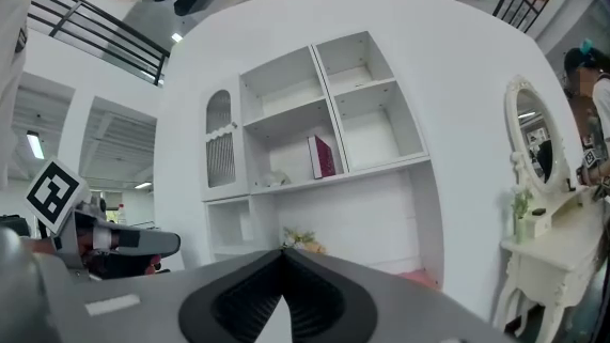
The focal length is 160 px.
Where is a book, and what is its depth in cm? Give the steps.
Location: (322, 154)
Edge pixels: (318, 137), (325, 177)
Apparent size = sqrt((325 - 318)^2 + (177 - 137)^2) = 41 px
True size ≈ 16.2 cm
Depth = focal length * true size / apparent size = 160 * 16.2 / 41 = 63.2 cm
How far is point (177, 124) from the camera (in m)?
1.35
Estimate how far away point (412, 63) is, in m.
0.65
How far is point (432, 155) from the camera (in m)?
0.44
